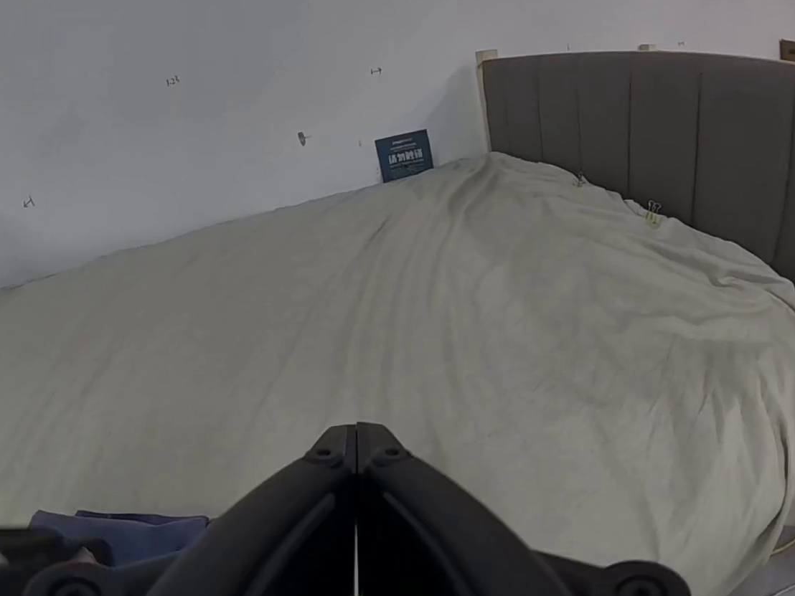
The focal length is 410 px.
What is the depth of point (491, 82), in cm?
110.0
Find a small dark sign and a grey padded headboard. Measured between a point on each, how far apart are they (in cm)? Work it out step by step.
Small dark sign: at (404, 155), depth ≈ 129.5 cm
Grey padded headboard: at (686, 140), depth ≈ 47.2 cm
Difference in the image plane ≈ 38.0 cm
Depth difference = 129.5 - 47.2 = 82.3 cm
Straight-line distance = sqrt(difference in the image plane^2 + depth difference^2) = sqrt(38.0^2 + 82.3^2) = 90.6 cm
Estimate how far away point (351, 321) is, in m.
0.558
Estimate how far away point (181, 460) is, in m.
0.388
